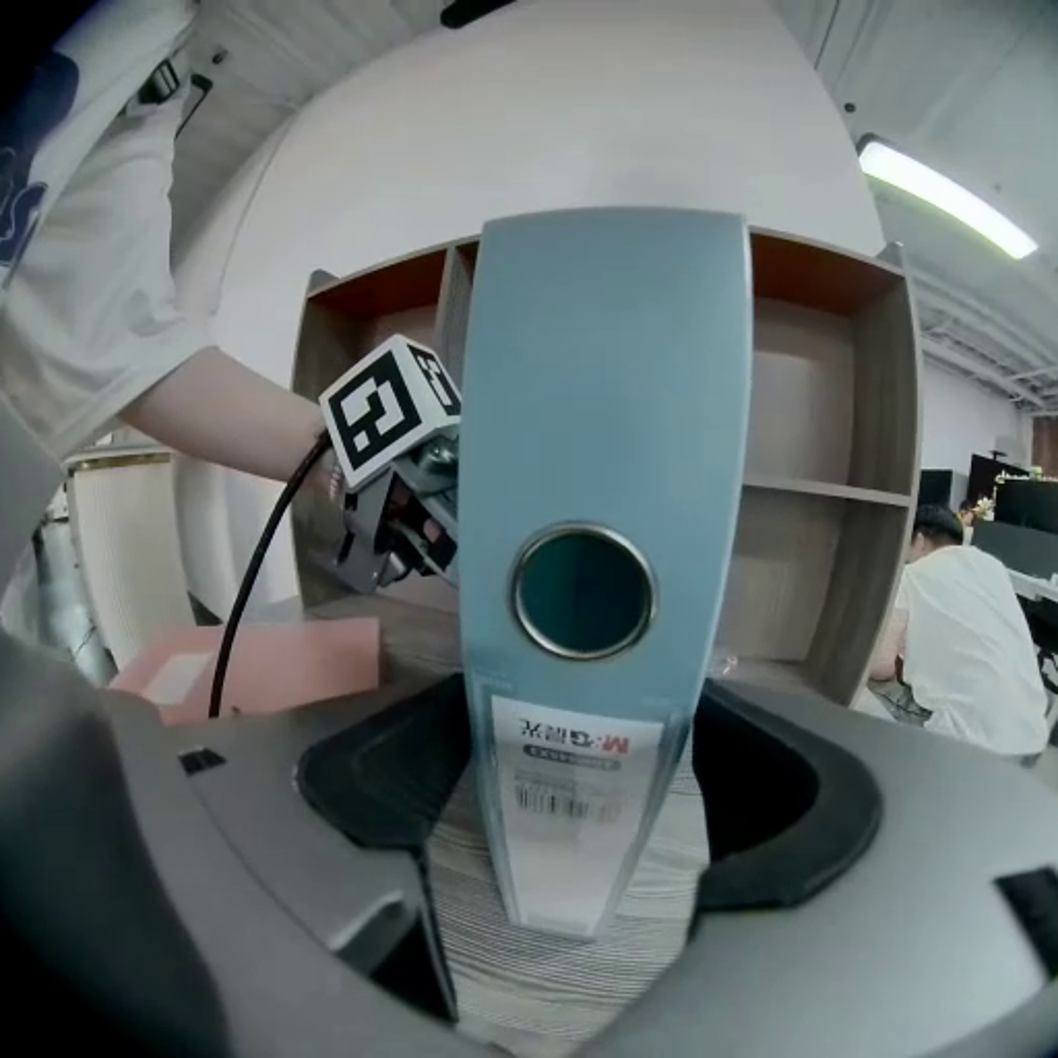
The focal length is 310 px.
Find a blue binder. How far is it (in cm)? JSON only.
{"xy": [602, 414], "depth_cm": 6.2}
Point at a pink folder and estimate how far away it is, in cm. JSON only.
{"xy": [302, 662], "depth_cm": 26.5}
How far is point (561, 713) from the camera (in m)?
0.070
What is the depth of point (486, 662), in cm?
7.2
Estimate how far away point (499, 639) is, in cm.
7.0
